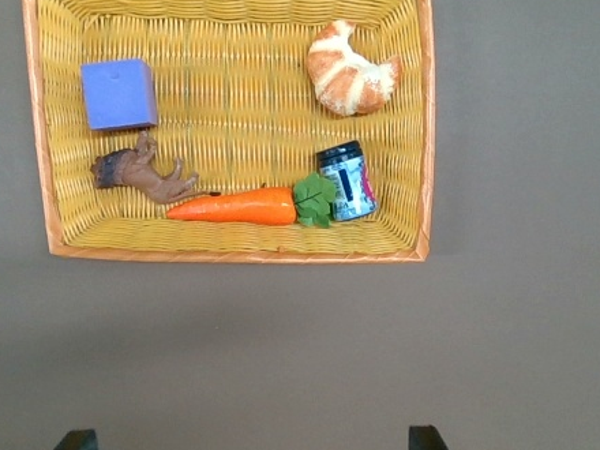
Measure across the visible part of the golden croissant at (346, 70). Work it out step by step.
Real span ≈ 9.6 cm
Opposite edges: (311, 46), (388, 100)
Apparent span = √((388 - 311)² + (100 - 46)²) = 94 px
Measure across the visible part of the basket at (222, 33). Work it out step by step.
Real span ≈ 39.6 cm
Opposite edges: (33, 111), (434, 114)
Apparent span = √((434 - 33)² + (114 - 111)²) = 401 px
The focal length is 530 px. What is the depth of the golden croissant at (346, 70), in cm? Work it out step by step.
Depth = focal length × real span / apparent span = 530 × 9.6 / 94 = 54.1 cm
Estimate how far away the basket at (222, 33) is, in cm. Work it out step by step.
Depth = focal length × real span / apparent span = 530 × 39.6 / 401 = 52.3 cm
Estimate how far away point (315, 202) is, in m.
0.558
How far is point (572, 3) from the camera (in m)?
0.576
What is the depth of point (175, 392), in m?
0.626
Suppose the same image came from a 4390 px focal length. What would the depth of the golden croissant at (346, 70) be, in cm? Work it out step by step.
Depth = focal length × real span / apparent span = 4390 × 9.6 / 94 = 448.3 cm
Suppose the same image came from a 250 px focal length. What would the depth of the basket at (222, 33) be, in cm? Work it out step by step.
Depth = focal length × real span / apparent span = 250 × 39.6 / 401 = 24.7 cm
